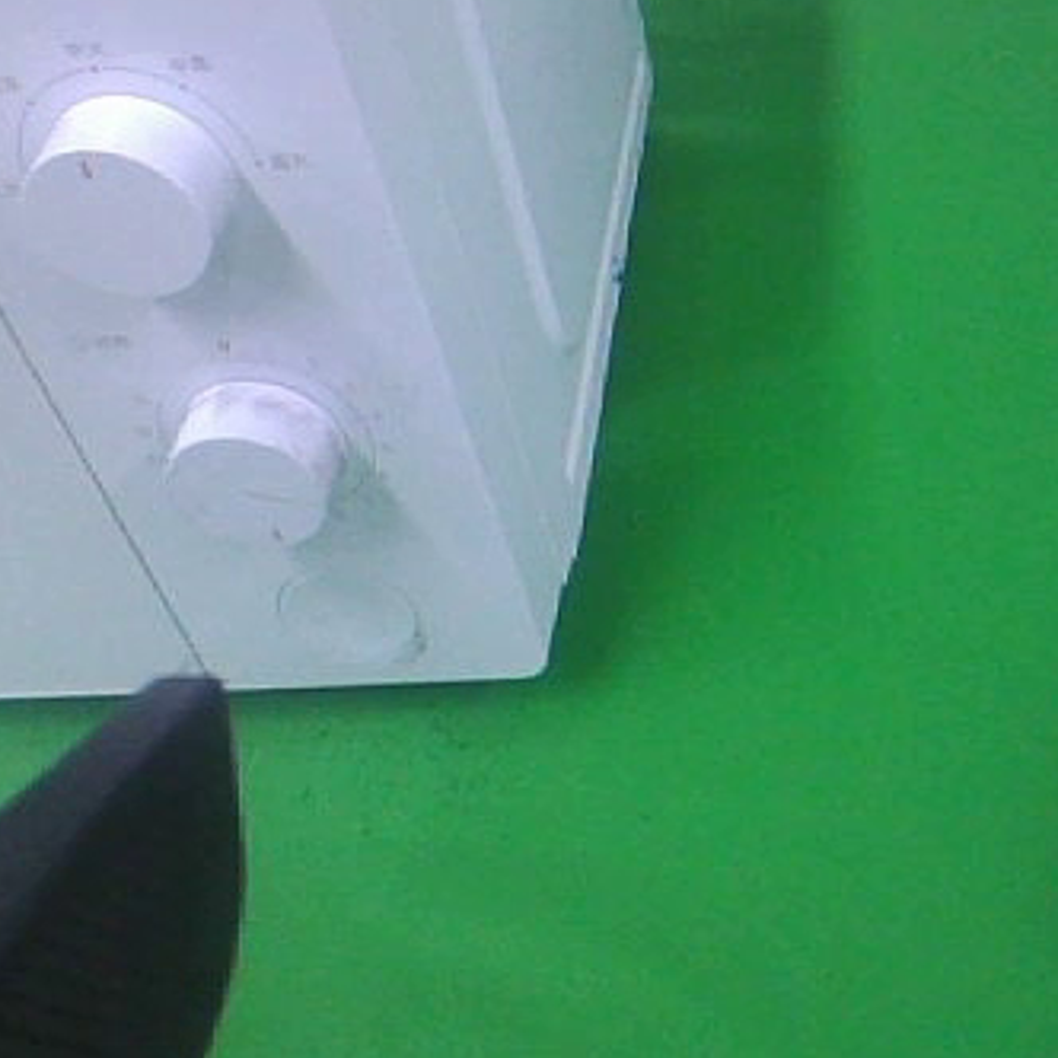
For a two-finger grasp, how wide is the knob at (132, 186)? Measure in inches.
1.3 inches.
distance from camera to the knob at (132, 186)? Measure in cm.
29.2 centimeters.
